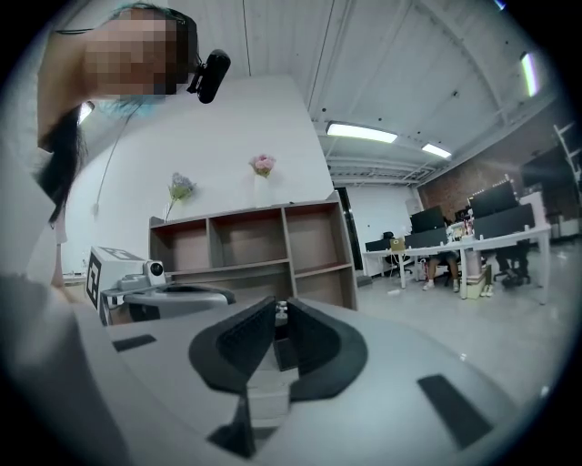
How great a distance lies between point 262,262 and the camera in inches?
19.29

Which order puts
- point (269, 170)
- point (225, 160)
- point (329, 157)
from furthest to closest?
point (329, 157) → point (225, 160) → point (269, 170)

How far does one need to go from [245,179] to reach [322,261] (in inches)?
22.76

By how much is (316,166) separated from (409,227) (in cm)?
430.6

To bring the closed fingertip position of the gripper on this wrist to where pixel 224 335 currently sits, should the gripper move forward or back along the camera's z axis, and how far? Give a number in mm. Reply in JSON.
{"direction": "back", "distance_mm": 53}

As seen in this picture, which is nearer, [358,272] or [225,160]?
[225,160]

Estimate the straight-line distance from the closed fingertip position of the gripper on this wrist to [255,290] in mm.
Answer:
541

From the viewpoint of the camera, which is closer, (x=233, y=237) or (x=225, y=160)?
(x=233, y=237)

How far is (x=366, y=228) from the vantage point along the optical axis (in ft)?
10.477

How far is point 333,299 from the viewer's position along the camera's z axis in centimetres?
58.9

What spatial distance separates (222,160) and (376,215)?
3.767 metres

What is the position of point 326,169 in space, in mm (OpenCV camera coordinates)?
(239, -368, 749)

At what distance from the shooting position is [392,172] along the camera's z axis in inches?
119.25

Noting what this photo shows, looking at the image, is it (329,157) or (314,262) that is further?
(329,157)

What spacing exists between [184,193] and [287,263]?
24.74 inches

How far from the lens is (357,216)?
3240 millimetres

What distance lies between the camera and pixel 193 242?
59.5cm

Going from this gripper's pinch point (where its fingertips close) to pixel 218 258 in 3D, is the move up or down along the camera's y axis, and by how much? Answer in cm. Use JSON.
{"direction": "down", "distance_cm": 6.3}

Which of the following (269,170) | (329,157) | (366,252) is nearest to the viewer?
(269,170)

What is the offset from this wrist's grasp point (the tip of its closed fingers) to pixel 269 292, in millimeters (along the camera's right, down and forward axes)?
(-69, 221, 483)

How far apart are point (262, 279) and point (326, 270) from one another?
0.934 feet

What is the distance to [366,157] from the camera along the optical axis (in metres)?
2.477

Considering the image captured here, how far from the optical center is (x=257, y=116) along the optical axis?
0.779 m

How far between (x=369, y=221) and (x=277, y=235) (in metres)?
3.409

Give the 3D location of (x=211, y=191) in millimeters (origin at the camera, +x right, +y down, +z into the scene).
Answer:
(-402, -218, 668)

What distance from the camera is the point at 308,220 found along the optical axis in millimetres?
652

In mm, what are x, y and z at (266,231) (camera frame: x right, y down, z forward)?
(-91, -2, 637)
